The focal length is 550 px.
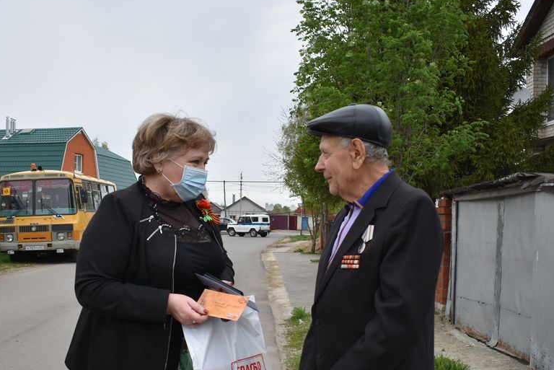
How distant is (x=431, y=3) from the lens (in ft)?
24.3

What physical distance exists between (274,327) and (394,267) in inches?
281

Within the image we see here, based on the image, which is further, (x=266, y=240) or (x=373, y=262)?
(x=266, y=240)

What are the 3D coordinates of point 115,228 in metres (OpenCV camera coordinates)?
(-0.64, 0.17, 2.15)

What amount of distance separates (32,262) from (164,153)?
16.8 metres

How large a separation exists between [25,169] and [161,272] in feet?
104

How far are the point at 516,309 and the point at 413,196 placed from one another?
192 inches

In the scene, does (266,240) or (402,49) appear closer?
(402,49)

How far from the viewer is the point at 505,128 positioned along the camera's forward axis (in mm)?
9799

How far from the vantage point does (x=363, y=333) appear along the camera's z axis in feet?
5.97

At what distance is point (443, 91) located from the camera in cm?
811

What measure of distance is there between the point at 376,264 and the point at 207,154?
3.42 ft

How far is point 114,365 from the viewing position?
2102 millimetres

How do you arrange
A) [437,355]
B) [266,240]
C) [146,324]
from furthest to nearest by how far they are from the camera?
[266,240], [437,355], [146,324]

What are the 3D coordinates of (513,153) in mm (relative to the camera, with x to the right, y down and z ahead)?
(4032, -524, 9731)

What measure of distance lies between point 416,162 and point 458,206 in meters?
0.85

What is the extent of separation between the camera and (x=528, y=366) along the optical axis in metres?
5.54

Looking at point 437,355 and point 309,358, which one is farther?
point 437,355

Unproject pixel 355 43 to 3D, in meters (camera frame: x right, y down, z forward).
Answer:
(1.01, -1.83, 7.40)

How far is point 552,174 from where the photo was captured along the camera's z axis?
17.9 feet

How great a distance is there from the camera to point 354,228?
6.40 ft

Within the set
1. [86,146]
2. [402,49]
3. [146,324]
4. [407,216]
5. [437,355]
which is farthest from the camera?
[86,146]

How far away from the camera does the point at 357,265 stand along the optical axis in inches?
73.0
